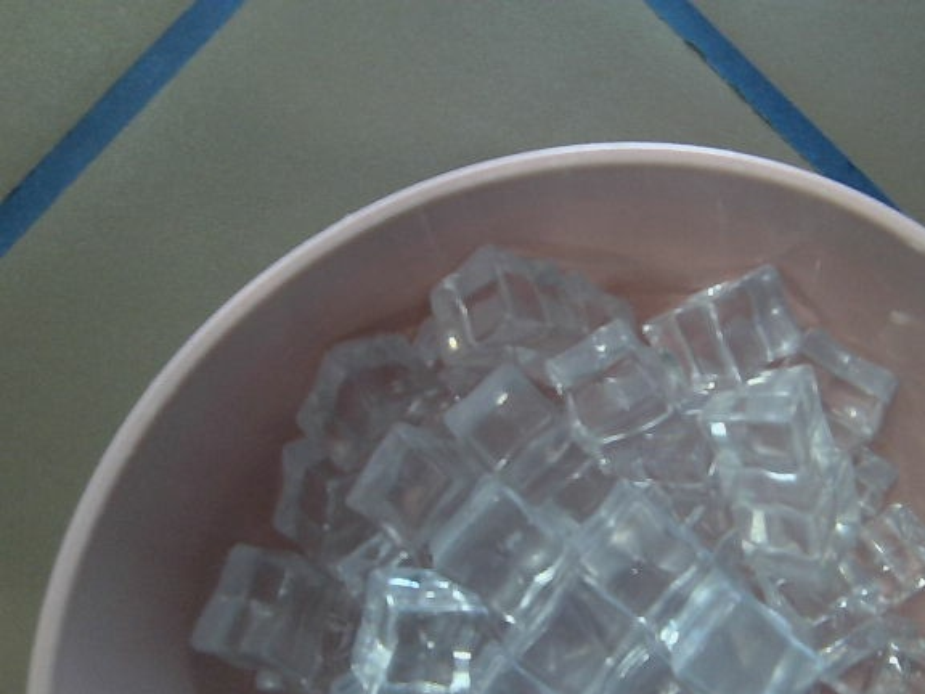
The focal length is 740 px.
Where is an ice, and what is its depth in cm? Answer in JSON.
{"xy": [733, 328], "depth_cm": 16.2}
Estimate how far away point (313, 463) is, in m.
0.173
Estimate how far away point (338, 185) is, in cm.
21.6
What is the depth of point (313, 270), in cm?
12.3
